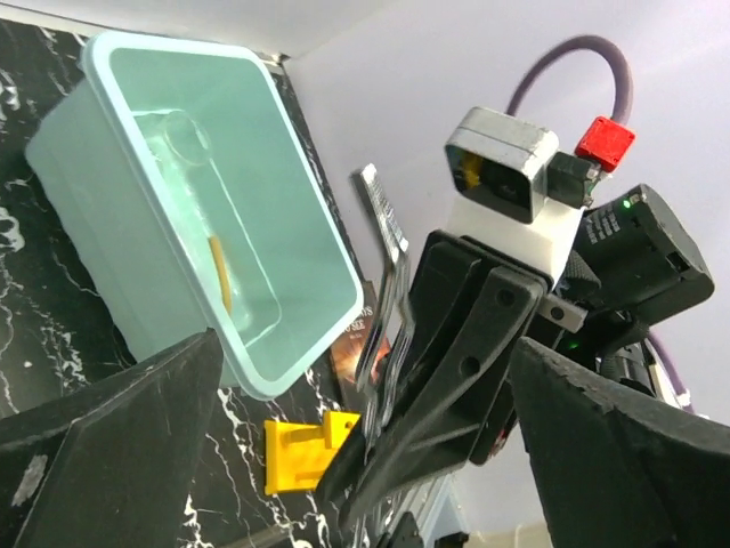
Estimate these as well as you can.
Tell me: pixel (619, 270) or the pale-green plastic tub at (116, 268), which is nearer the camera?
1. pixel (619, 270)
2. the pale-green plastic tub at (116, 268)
1
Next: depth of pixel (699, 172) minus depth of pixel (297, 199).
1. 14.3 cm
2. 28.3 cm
1
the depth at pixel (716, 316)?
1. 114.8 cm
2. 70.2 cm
2
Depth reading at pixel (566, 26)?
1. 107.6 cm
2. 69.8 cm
2
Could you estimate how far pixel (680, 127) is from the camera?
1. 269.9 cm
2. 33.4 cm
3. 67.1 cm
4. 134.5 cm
3
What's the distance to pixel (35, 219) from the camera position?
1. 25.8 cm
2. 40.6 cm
2
